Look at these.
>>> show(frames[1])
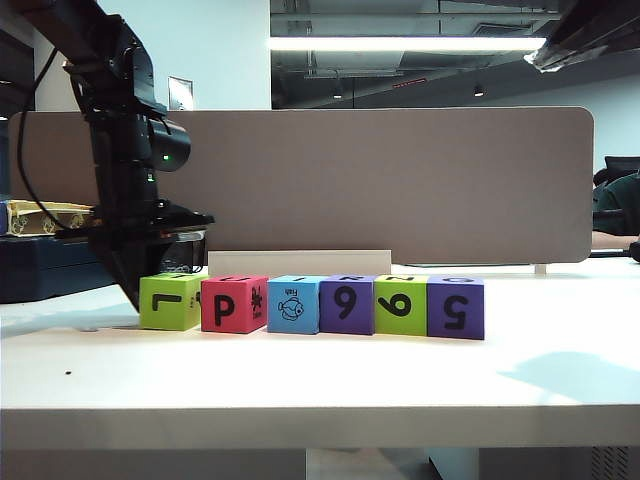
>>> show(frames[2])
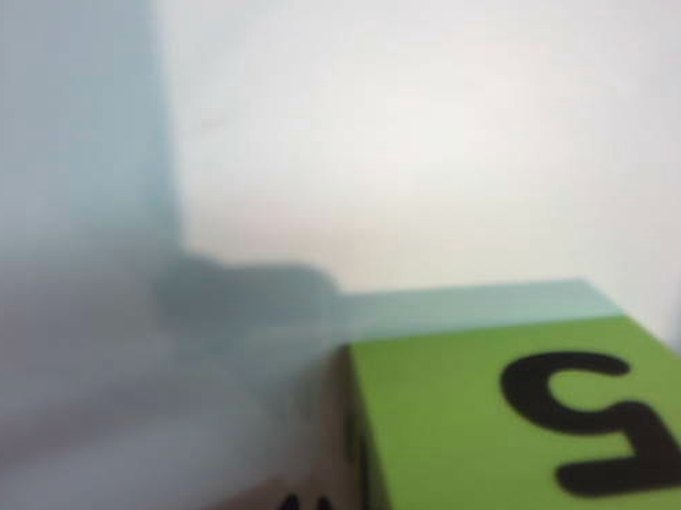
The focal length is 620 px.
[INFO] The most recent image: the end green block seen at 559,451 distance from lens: 7.5 centimetres
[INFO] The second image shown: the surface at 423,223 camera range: 10.1 centimetres
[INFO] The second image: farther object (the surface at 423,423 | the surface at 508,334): the surface at 508,334
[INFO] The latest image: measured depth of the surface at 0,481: 11.3 centimetres
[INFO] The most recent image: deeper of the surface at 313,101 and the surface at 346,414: the surface at 346,414
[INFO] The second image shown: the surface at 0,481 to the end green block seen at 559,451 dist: 9.7 centimetres
